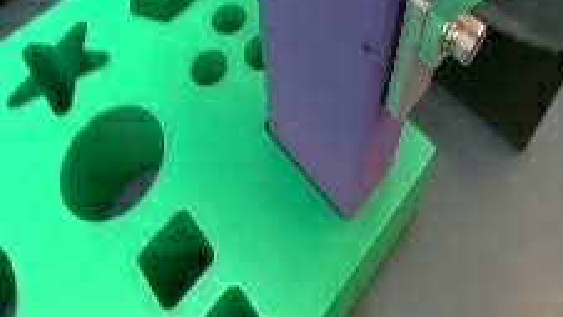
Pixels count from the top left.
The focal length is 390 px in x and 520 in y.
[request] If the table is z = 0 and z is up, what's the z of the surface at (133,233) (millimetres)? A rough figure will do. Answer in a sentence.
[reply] It's 49 millimetres up.
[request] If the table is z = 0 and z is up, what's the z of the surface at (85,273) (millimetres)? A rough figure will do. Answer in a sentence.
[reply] It's 49 millimetres up.
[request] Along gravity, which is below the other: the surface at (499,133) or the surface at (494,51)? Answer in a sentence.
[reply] The surface at (499,133) is lower.
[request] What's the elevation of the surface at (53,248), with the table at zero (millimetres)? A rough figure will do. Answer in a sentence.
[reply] It's 49 millimetres up.
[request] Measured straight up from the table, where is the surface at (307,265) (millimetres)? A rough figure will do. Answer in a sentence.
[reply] It's 48 millimetres up.
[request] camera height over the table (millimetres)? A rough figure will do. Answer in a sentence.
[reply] It's 223 millimetres up.
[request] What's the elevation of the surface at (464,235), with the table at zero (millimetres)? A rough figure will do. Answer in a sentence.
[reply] Its height is 0 millimetres.
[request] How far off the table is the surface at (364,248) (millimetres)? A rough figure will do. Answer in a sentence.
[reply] Its height is 48 millimetres.
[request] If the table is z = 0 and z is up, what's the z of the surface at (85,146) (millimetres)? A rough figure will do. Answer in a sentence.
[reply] Its height is 40 millimetres.
